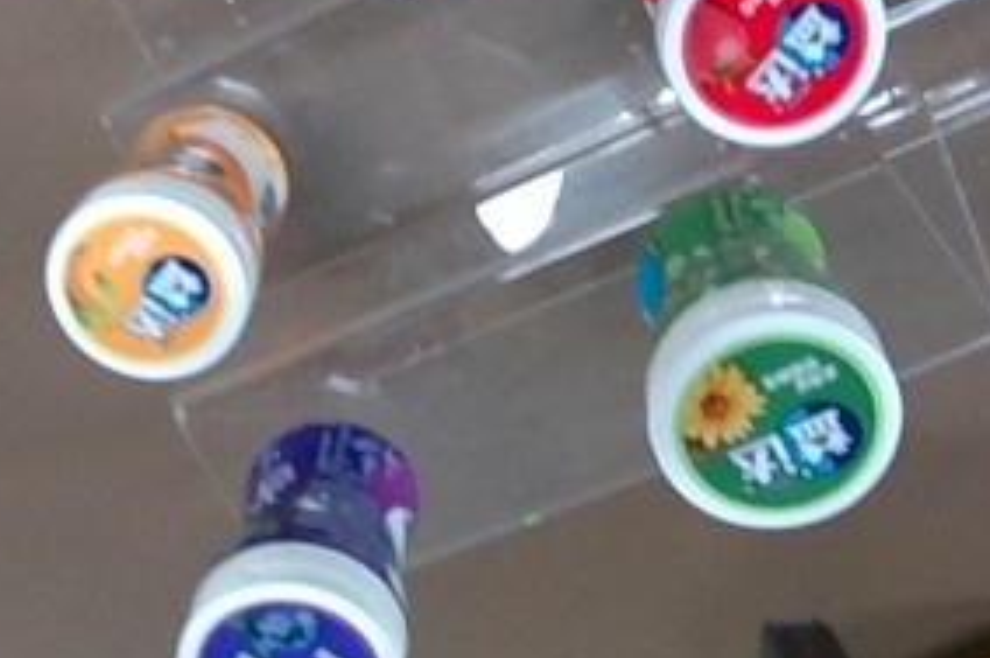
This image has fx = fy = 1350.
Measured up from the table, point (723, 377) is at 22.9 cm.
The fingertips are 36.6 cm off the table.
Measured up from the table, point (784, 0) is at 16.9 cm.
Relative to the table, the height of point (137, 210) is 16.9 cm.
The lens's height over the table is 49.4 cm.
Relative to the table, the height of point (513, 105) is 0.0 cm.
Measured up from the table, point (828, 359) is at 22.9 cm.
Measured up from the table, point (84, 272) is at 17.0 cm.
